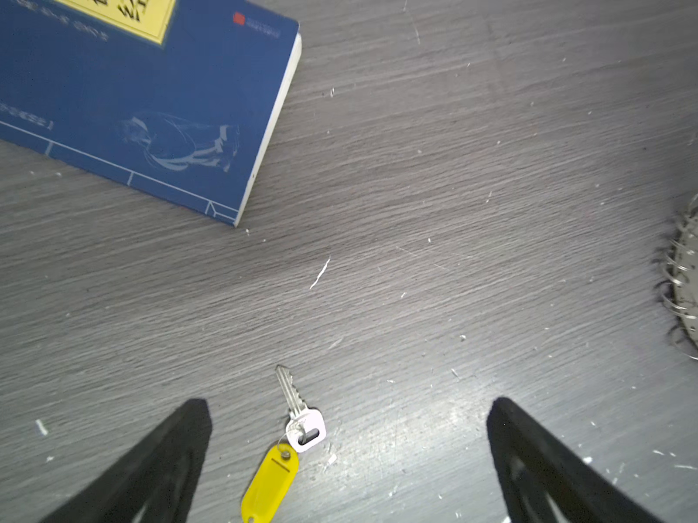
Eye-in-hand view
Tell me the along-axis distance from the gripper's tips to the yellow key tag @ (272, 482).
approx. 44 millimeters
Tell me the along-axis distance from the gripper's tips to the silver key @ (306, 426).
approx. 64 millimeters
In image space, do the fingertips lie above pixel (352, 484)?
yes
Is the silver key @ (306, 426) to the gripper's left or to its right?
left
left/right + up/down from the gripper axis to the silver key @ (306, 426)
24 millimeters left, then 98 millimeters down
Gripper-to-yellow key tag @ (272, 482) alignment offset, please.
46 millimeters left, then 120 millimeters down
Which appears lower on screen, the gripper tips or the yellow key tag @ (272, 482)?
the yellow key tag @ (272, 482)
